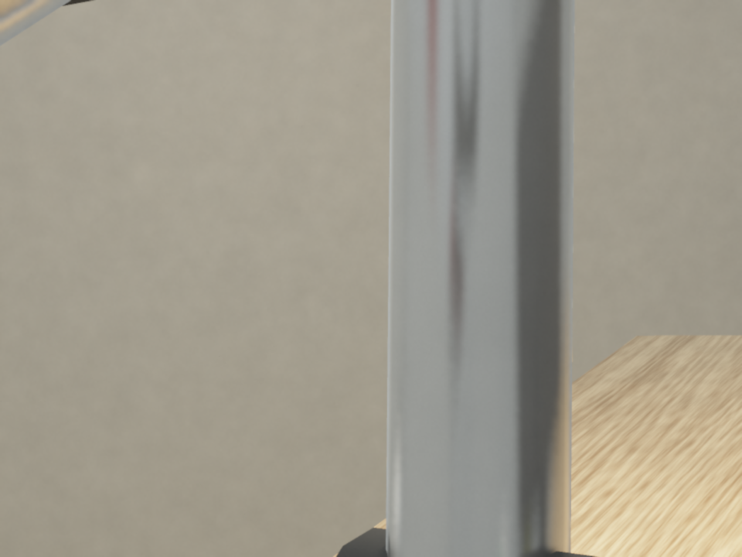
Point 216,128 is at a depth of 9 feet.
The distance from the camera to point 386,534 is 2 feet.
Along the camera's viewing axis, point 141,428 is 9 feet out.
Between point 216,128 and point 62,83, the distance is 1 foot.
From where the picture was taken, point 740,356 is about 5 feet away.
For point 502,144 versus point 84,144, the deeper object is point 84,144.
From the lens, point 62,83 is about 8 feet away.
